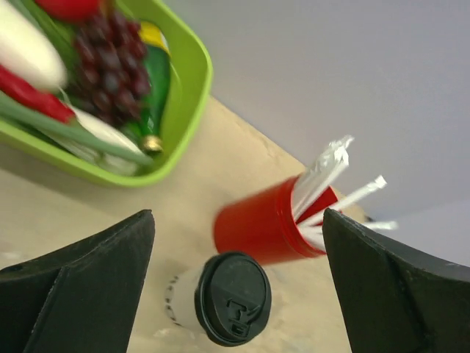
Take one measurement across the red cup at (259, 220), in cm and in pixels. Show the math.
Real size ≈ 9.2 cm
Edge pixels: (251, 196), (274, 262)
Size in the image = sqrt((274 - 251)^2 + (262 - 196)^2) = 70 px
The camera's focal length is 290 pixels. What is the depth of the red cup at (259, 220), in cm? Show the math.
Depth = focal length * real size / size in the image = 290 * 9.2 / 70 = 38.1 cm
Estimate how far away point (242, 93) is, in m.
0.520
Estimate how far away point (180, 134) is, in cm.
35.1
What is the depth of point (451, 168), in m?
0.556
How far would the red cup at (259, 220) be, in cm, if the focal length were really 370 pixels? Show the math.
Depth = focal length * real size / size in the image = 370 * 9.2 / 70 = 48.6 cm
